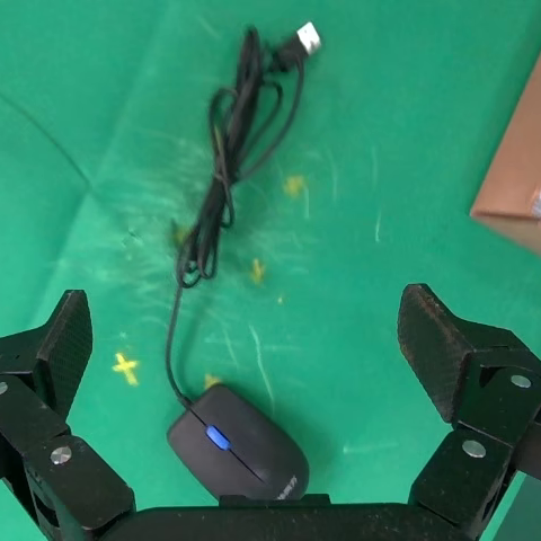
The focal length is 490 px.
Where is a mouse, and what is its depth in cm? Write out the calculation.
Position in the image: (239, 442)
Edges: (209, 489), (272, 421)
Size in pixels = sqrt((272 - 209)^2 + (489 - 421)^2) = 93 px
True size: about 5.7 cm
Distance = focal length * true size / size in pixels = 490 * 5.7 / 93 = 30.0 cm
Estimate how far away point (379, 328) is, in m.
0.350
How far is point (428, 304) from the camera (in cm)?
13.4
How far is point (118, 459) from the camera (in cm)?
30.7
